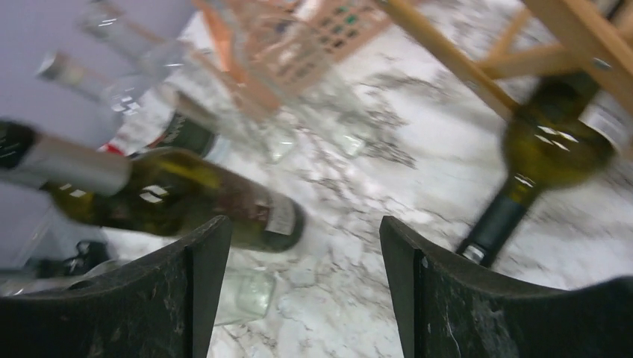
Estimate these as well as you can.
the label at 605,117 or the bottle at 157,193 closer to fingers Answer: The bottle
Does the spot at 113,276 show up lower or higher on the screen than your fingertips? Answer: Lower
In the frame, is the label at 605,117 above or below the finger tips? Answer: Above
